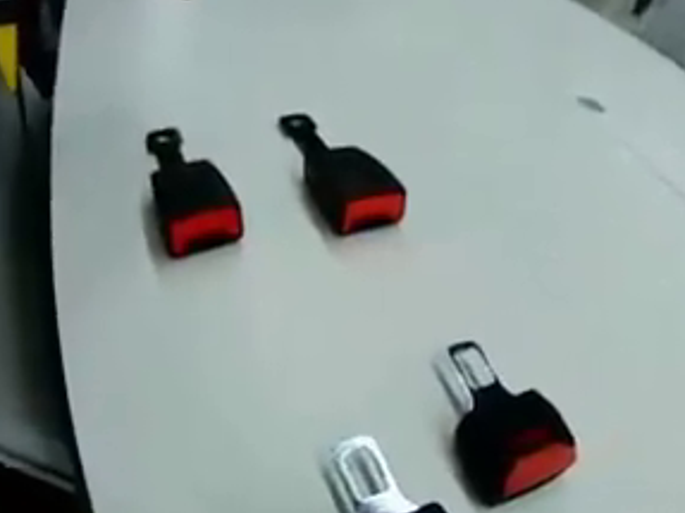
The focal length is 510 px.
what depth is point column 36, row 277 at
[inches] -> Around 12.8 inches.
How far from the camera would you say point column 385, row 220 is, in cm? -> Around 34.1 centimeters.
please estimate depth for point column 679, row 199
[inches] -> Around 18.3 inches.
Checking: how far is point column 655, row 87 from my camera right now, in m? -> Around 0.736 meters.
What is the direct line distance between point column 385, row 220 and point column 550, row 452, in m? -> Around 0.186 meters.
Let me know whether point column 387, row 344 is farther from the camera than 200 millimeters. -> Yes.
